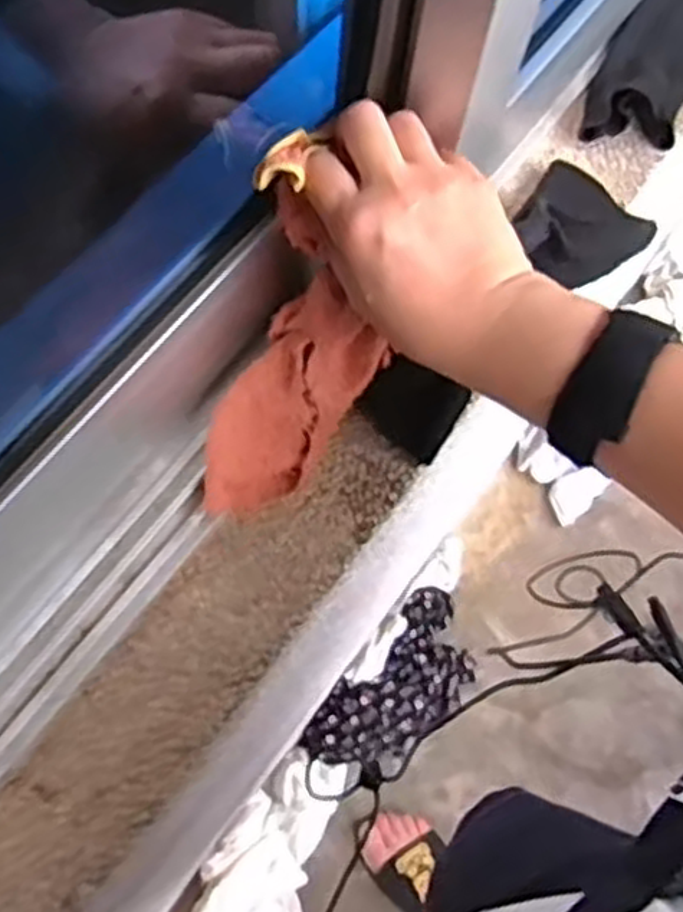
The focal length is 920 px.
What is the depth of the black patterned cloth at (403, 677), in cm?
126.9
